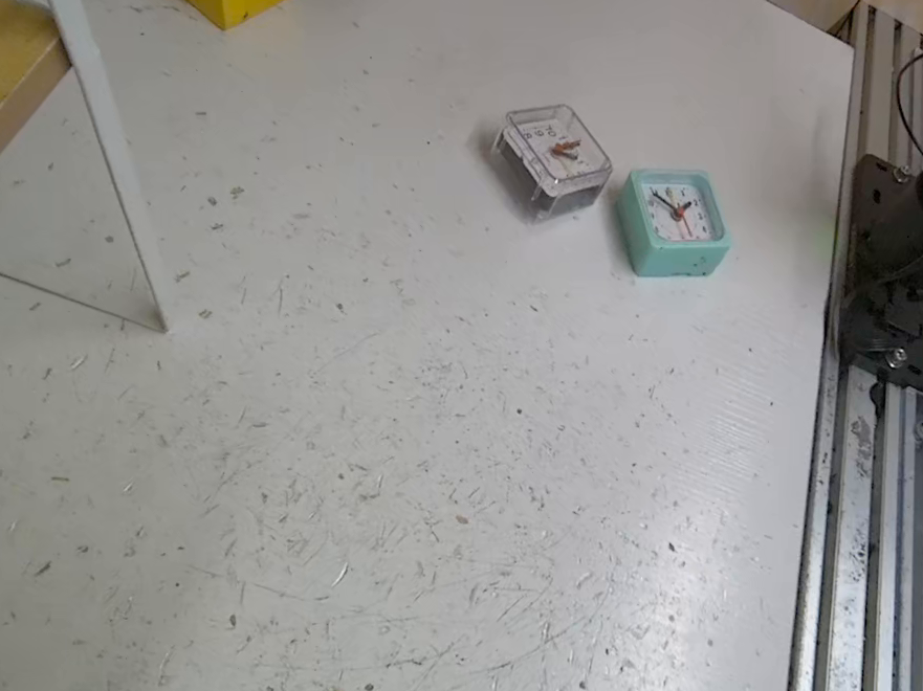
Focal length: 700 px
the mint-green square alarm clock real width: 6.9 cm
